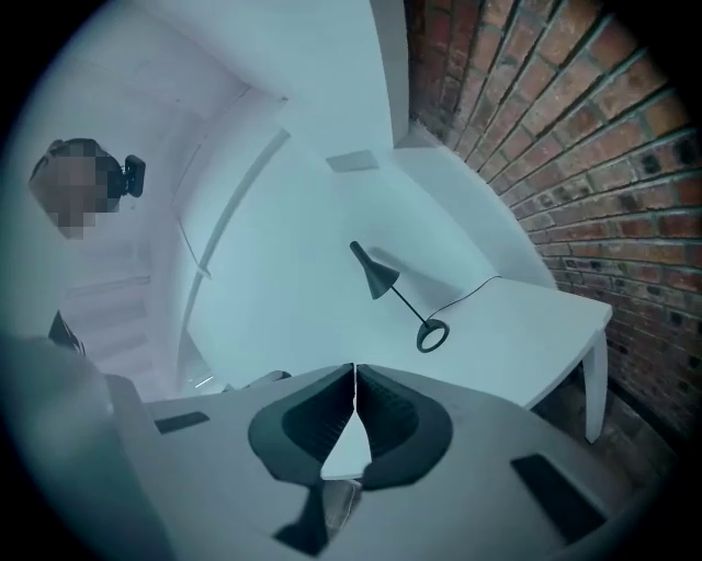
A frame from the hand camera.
Estimate the camera's range to the spot at x=384, y=345. Answer: About 78.7 centimetres from the camera.
Give me the direct distance from the spot at x=384, y=345 to the spot at x=309, y=339. Answer: About 41.7 centimetres.
Of the spot at x=208, y=244 and the spot at x=358, y=288, which is a longer way from the camera? Answer: That's the spot at x=208, y=244.
